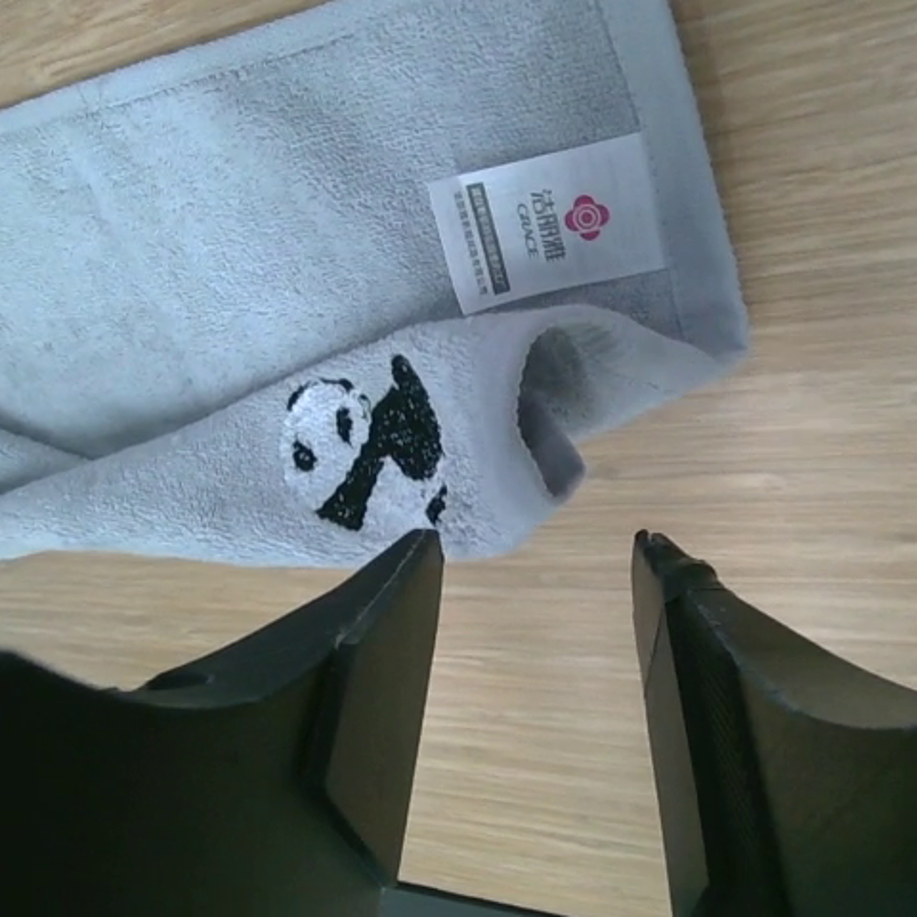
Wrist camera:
What's the distance between the gripper's fingertips and the towel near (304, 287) (mm)? Leave out the unit.
106

how far is the stitched panda in front of gripper along the direction its pointing
Use mm. Leave out the unit.
45

In this picture, the stitched panda is left of the gripper or right?
left

how far forward along the gripper's pointing direction is the white tag relative to the finger tips
Use mm. Leave out the unit.
71

Determine the left-right offset of the white tag from the fingertips. Use mm. Leave out the unit. Count right as positive.
+5

